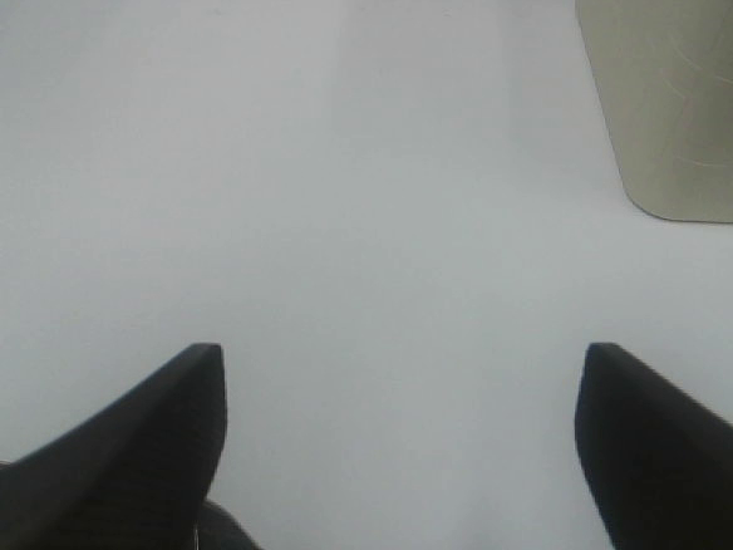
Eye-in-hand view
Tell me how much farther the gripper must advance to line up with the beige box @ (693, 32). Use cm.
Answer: 22cm along the approach axis.
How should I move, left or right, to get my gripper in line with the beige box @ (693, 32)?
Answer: I'm going with right.
